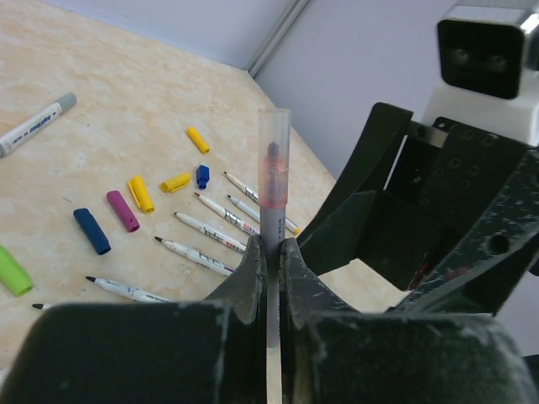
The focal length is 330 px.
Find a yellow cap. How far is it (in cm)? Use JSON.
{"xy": [137, 187], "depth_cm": 32.6}
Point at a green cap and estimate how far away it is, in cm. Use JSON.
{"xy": [13, 277], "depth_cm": 20.9}
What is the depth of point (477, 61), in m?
0.154
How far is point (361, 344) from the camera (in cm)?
3.2
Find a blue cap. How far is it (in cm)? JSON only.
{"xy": [85, 219], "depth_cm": 26.7}
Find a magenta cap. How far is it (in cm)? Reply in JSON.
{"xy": [114, 198], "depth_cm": 29.9}
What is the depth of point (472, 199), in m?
0.163
